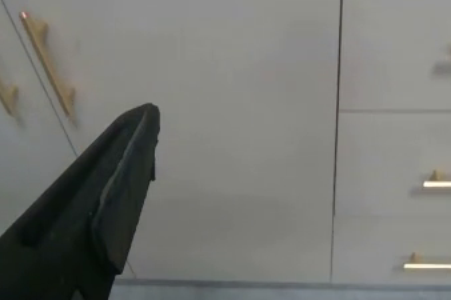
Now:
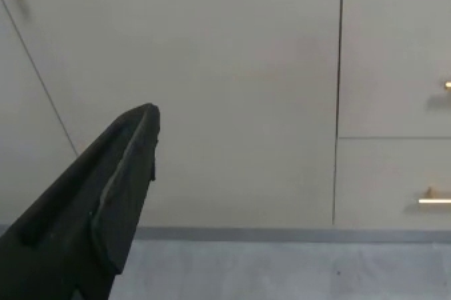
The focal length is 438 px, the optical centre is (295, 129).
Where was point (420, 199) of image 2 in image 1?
[406, 263]
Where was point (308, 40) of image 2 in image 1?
[310, 147]
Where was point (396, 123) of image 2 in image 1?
[384, 205]
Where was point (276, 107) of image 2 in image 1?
[283, 193]
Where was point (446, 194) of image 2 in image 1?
[428, 257]
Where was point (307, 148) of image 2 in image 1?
[308, 223]
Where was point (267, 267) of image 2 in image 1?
out of view
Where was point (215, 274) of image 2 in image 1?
out of view
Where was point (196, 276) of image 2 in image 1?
out of view
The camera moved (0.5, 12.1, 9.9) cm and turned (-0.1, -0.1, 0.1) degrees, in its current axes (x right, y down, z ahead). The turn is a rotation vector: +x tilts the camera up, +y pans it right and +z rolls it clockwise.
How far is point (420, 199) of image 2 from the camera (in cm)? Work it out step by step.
In image 1: (406, 263)
Lens distortion: small
With the camera's turn undone = (406, 263) rotated by (0.1, 0.1, -0.1) degrees = (407, 262)
Shift in y = 262 - 199 = 63 px
Pixels from centre = 262 - 129 = 133 px
Depth = (focal length * move down - pixels from centre * move ahead) / shift = (438 * 12.1 - 133 * 9.9) / 63 = (5299.8 - 1316.7) / 63 = 3983.1 / 63 = 63.2 cm
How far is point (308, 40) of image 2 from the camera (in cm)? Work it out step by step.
In image 1: (310, 147)
Lens distortion: small
With the camera's turn undone = (310, 147) rotated by (0.1, 0.1, -0.1) degrees = (311, 146)
Shift in y = 146 - 40 = 106 px
Pixels from centre = 146 - 129 = 17 px
Depth = (focal length * move down - pixels from centre * move ahead) / shift = (438 * 12.1 - 17 * 9.9) / 106 = (5299.8 - 168.3) / 106 = 5131.5 / 106 = 48.4 cm
